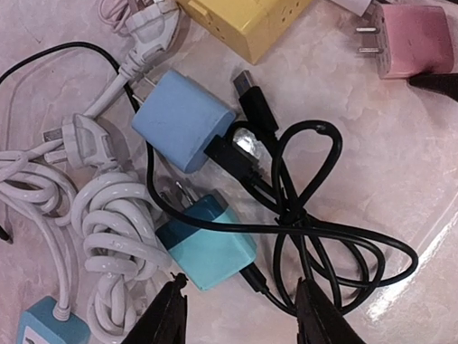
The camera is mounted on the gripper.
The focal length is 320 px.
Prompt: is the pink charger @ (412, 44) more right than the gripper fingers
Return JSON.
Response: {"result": true}

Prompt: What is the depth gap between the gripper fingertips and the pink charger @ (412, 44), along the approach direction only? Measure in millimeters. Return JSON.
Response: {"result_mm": 99}

